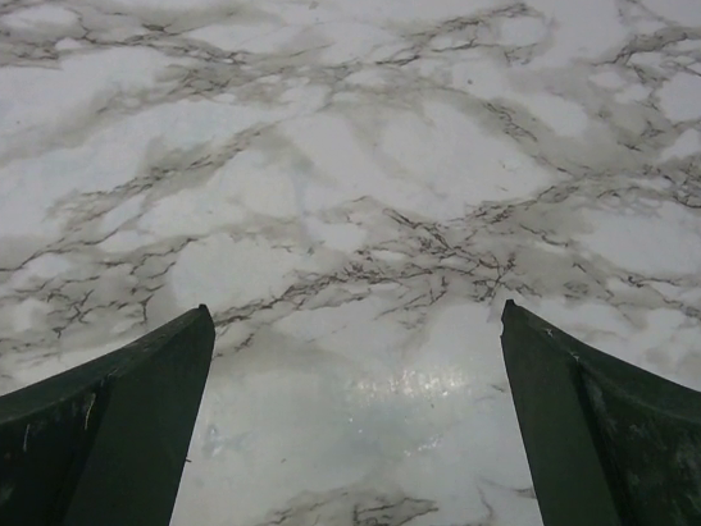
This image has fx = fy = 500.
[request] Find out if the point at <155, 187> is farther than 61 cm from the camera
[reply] nope
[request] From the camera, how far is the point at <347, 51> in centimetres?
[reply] 32.7 cm
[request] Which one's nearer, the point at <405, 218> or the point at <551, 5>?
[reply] the point at <405, 218>
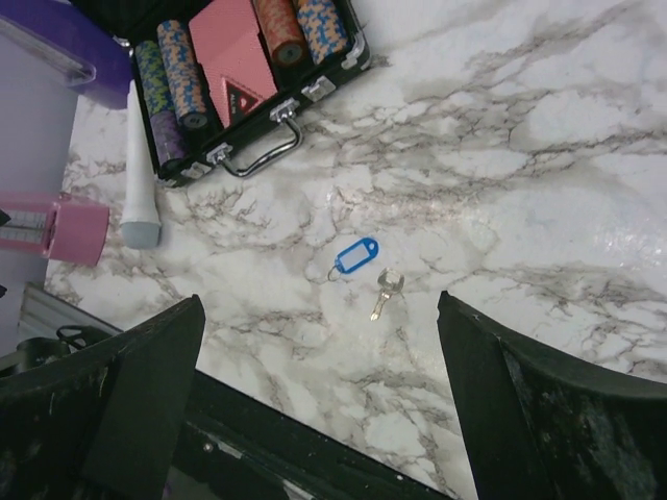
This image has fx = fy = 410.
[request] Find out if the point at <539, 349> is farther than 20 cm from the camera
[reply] nope
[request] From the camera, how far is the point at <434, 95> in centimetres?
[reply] 38.0 cm
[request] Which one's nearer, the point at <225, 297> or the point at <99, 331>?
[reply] the point at <225, 297>
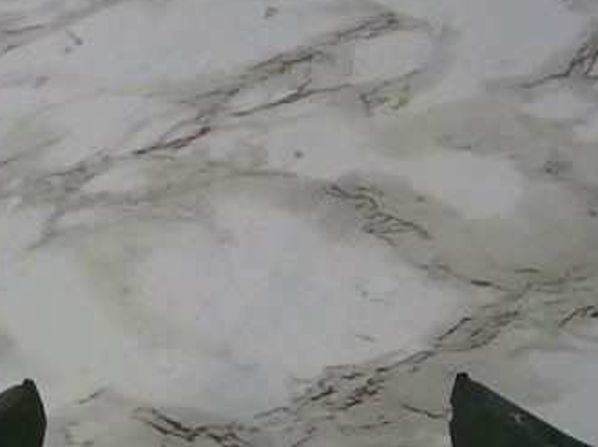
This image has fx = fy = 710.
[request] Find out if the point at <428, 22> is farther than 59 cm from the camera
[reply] nope
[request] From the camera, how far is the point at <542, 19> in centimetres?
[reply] 30.9 cm
